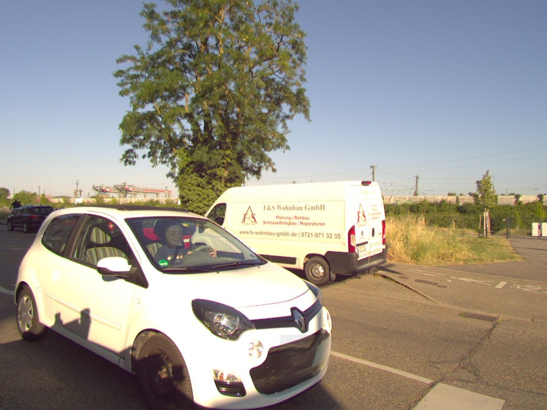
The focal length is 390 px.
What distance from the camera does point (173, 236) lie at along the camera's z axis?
4.20 meters

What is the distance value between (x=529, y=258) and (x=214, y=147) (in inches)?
604

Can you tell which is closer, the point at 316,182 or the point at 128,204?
the point at 128,204

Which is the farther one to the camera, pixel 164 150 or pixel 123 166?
pixel 164 150

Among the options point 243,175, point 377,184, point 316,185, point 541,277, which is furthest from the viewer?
point 243,175

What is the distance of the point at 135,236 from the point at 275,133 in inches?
609

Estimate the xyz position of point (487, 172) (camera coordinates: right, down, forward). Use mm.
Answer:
(18155, -2748, 34326)

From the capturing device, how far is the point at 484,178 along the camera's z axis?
34226mm

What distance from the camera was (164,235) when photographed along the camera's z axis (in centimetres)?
430

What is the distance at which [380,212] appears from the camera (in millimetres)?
10122

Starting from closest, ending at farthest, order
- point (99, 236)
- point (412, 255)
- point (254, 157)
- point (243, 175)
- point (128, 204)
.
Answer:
point (128, 204)
point (99, 236)
point (412, 255)
point (254, 157)
point (243, 175)

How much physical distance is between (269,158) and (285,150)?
101 centimetres

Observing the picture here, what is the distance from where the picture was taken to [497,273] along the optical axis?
37.9ft

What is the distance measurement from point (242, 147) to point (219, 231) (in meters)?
16.2

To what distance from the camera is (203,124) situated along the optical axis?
21.9m

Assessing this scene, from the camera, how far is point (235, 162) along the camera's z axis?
21.5 meters

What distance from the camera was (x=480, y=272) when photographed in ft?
37.7

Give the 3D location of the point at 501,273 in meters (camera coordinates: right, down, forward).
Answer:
(6.39, 1.86, 11.49)

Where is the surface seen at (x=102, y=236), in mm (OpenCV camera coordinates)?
(-1812, 325, 3986)

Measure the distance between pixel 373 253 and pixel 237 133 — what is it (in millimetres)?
12298

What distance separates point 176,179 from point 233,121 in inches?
236

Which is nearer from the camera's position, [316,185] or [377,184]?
[316,185]

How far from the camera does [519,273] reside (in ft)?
38.1
